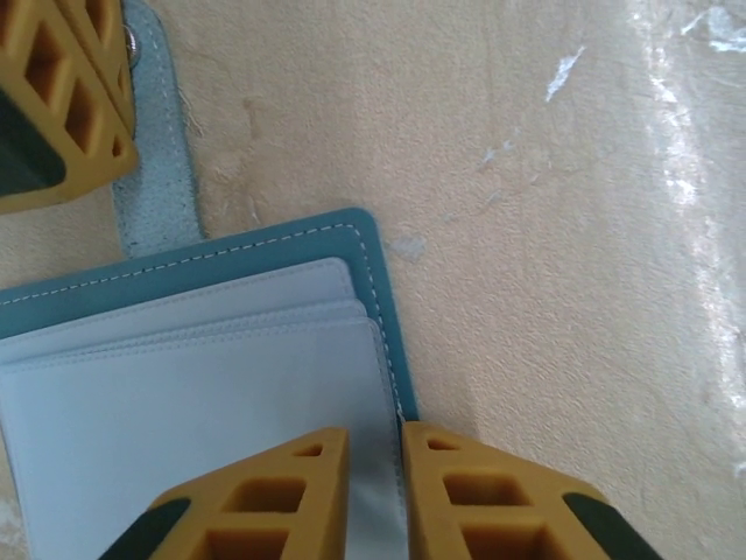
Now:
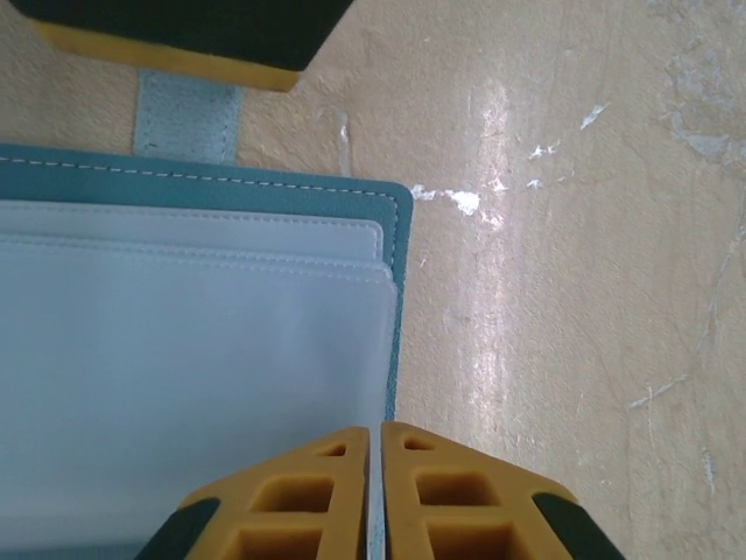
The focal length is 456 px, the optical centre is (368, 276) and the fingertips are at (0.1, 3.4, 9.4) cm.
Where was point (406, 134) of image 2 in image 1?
[317, 194]
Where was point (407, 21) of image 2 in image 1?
[285, 69]
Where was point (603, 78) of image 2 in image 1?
[564, 17]
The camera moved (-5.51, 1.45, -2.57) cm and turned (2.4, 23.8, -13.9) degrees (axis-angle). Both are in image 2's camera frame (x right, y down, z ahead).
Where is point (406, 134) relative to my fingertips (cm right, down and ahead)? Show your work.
Match in image 1: (317, 194)
Lens distortion: small
Corrected for the turn = (317, 194) rotated by (-2.4, -23.8, 13.9) degrees = (130, 168)
Parallax in x = 130 - 406 = -276 px
Pixels from centre = 130 - 368 = -238 px
Depth = (focal length * move right - pixels from centre * move ahead) / parallax = (456 * (-5.51) - (-238) * (-2.57)) / (-276) = (-2512.56 - 611.66) / (-276) = -3124.22 / (-276) = 11.3 cm
Right of the camera = (x - centre x) * depth / focal length = (406 - 368) * 11.3 / 456 = 0.9 cm
Down from the camera = (y - centre y) * depth / focal length = (134 - 276) * 11.3 / 456 = -3.5 cm
Offset = (right, down, depth) - fingertips = (0.9, -3.5, 11.3) - (0.1, 3.4, 9.4) = (0.8, -6.9, 1.9) cm
Between the fingers? no
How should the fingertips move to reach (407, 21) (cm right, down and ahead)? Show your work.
Match in image 1: (285, 69)
Lens distortion: small
Corrected for the turn = (285, 69) rotated by (-2.4, -23.8, 13.9) degrees = (129, 21)
Parallax in x = 129 - 407 = -278 px
Pixels from centre = 129 - 368 = -239 px
Depth = (focal length * move right - pixels from centre * move ahead) / parallax = (456 * (-5.51) - (-239) * (-2.57)) / (-278) = (-2512.56 - 614.23) / (-278) = -3126.79 / (-278) = 11.2 cm
Right of the camera = (x - centre x) * depth / focal length = (407 - 368) * 11.2 / 456 = 1.0 cm
Down from the camera = (y - centre y) * depth / focal length = (21 - 276) * 11.2 / 456 = -6.3 cm
Offset = (right, down, depth) - fingertips = (1.0, -6.3, 11.2) - (0.1, 3.4, 9.4) = (0.9, -9.7, 1.8) cm
Between the fingers? no
